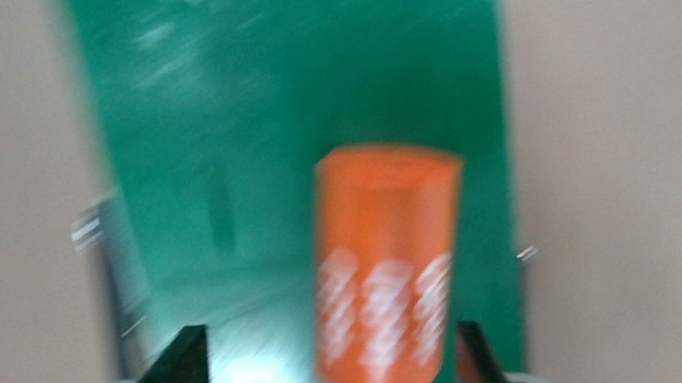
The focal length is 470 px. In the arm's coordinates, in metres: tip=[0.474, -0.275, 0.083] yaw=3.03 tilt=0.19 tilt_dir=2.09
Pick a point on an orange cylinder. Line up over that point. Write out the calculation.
Orange cylinder: pixel (384, 279)
Going straight down, the gripper lands at: (334, 339)
Error right in the image ≈ 0.016 m
Error up in the image ≈ 0.028 m
Image right, in the arm's axes = (cos(yaw), sin(yaw)) = (cos(3.03), sin(3.03)) = (-0.994, 0.111)
Image up, in the arm's axes = (-sin(yaw), cos(yaw)) = (-0.111, -0.994)
Move = error right × image right + error up × image up = 0.016 × (-0.994, 0.111) + 0.028 × (-0.111, -0.994) = (-0.019, -0.026) m
New position = tip + move = (0.474, -0.275) + (-0.019, -0.026) = (0.455, -0.301) m
Length of the move = √((-0.019)² + (-0.026)²) = 0.032 m
Lined up before moving (within 0.02 m)? 0.032 ≥ 0.02, so no
